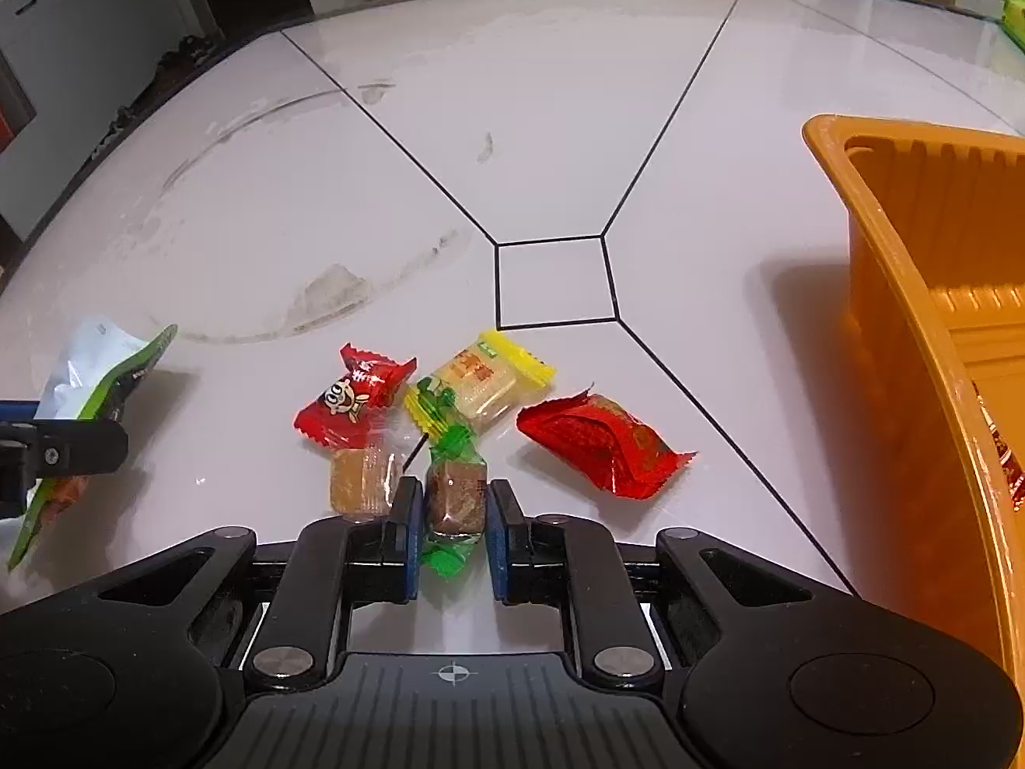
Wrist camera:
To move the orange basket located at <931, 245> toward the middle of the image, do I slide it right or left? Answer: left
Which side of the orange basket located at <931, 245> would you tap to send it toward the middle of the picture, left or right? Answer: right
